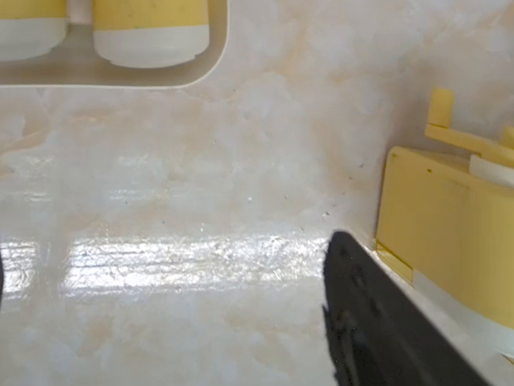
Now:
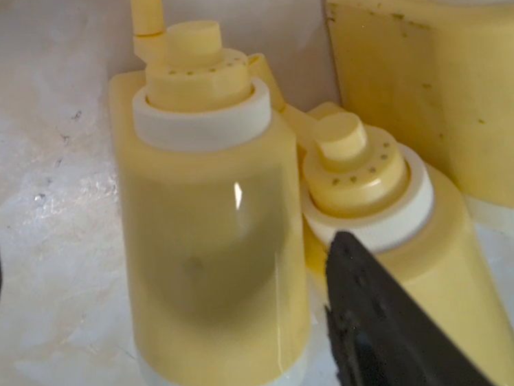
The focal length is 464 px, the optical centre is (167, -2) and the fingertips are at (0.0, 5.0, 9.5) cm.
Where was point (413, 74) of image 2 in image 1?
out of view
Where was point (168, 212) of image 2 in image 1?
out of view
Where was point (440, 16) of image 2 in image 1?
out of view
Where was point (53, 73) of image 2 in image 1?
[354, 133]
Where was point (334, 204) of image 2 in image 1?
out of view
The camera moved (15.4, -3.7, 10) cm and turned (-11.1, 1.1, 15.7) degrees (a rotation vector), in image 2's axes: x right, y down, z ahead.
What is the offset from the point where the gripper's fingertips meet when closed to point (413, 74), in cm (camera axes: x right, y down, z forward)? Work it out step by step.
Match in image 1: out of view, so can't triangulate
Estimated depth ≈ 13.8 cm
Right of the camera ≈ 7.3 cm
Down from the camera ≈ 2.1 cm
From the fingertips = (right, down, depth) - fingertips = (7.3, 2.1, 13.8) - (0.0, 5.0, 9.5) = (7.3, -2.9, 4.3) cm
Between the fingers? no
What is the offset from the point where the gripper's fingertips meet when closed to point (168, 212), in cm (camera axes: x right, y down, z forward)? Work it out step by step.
Match in image 1: out of view, so can't triangulate
Estimated depth ≈ 9.9 cm
Right of the camera ≈ 0.0 cm
Down from the camera ≈ 4.3 cm
From the fingertips = (right, down, depth) - fingertips = (0.0, 4.3, 9.9) - (0.0, 5.0, 9.5) = (0.0, -0.7, 0.4) cm
Between the fingers? maybe
